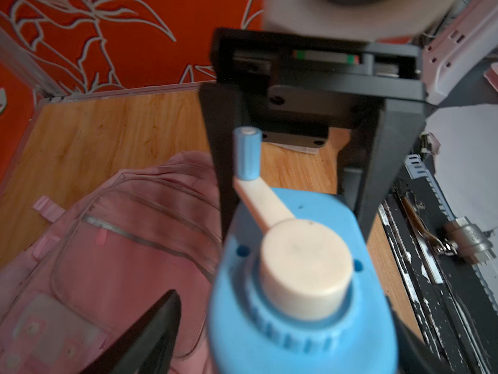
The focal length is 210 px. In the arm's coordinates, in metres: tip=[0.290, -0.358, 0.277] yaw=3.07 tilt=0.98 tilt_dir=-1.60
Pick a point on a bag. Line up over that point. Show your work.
Bag: pixel (110, 252)
Spot straight below the gripper: (265, 301)
Gap right in the picture: about -0.209 m
Gap up in the picture: about 0.054 m
Picture right, in the arm's axes = (cos(yaw), sin(yaw)) = (cos(3.07), sin(3.07)) = (-0.997, 0.072)
Picture up, in the arm's axes = (-sin(yaw), cos(yaw)) = (-0.072, -0.997)
Move = gap right * picture right + gap up * picture up = -0.209 * (-0.997, 0.072) + 0.054 * (-0.072, -0.997) = (0.204, -0.069) m
New position = tip + move = (0.290, -0.358) + (0.204, -0.069) = (0.494, -0.427) m
Distance to move = sqrt(0.204^2 + (-0.069)^2) = 0.215 m
Lined up already (within 0.02 m)? 0.215 >= 0.02, so no
